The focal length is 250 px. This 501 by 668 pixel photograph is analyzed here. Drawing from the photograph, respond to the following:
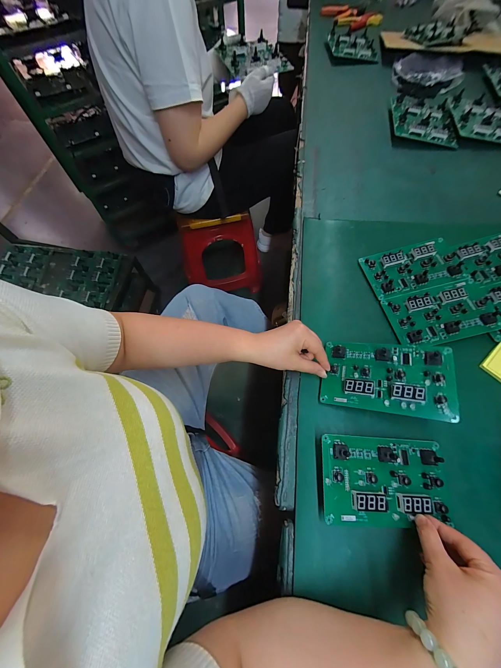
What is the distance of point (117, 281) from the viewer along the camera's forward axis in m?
0.94

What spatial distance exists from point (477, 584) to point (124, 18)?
96.0cm

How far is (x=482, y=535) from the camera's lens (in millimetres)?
313

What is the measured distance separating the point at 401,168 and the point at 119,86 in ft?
2.31

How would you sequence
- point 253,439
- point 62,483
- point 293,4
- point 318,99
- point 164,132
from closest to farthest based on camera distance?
point 62,483 < point 164,132 < point 318,99 < point 253,439 < point 293,4

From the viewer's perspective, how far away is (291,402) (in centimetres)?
39.4

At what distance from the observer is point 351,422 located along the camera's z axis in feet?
1.24

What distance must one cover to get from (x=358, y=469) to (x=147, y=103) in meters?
0.86

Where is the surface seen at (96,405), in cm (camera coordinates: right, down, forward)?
(-12.9, 6.0, 21.1)

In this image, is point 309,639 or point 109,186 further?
point 109,186

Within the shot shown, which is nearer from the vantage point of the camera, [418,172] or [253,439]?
[418,172]

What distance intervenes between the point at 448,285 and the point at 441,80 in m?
0.86

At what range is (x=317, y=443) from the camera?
0.36m

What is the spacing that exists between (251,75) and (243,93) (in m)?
0.06

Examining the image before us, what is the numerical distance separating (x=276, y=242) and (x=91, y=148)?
2.778ft

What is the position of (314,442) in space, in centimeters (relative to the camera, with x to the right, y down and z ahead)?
(9.3, 15.7, 36.6)

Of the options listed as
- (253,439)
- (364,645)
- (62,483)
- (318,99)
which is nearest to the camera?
(62,483)

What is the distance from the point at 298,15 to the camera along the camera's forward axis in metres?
1.77

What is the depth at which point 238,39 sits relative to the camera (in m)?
0.76

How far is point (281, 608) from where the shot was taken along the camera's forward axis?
0.27 metres

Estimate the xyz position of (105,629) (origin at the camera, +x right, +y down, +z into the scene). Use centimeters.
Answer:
(-8.8, 17.9, 15.3)

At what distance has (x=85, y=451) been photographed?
0.19 metres

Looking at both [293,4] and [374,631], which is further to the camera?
[293,4]
